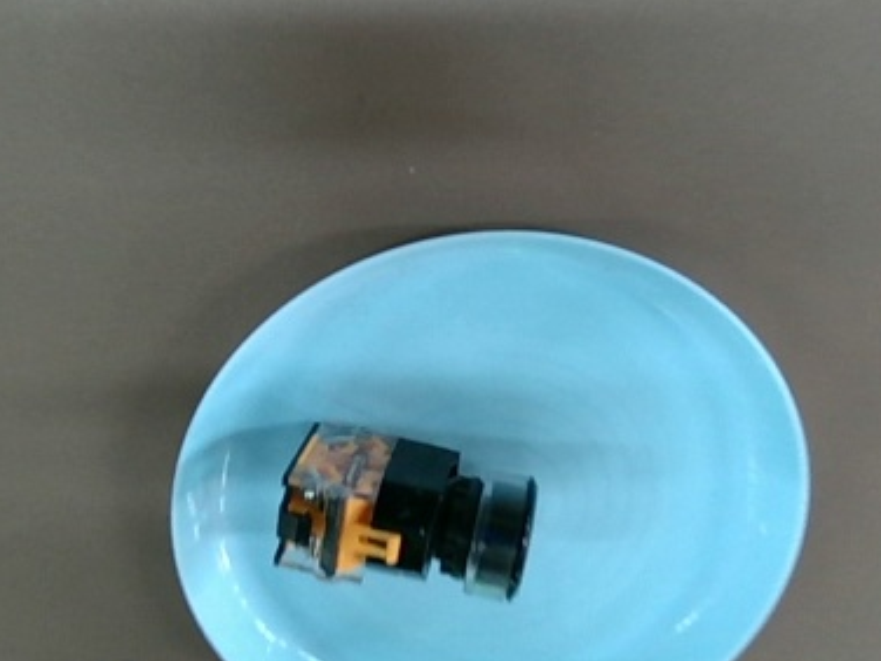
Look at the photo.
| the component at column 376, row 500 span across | 1.5 inches |
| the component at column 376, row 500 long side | 2.5 inches |
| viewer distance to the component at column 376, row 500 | 9.3 inches |
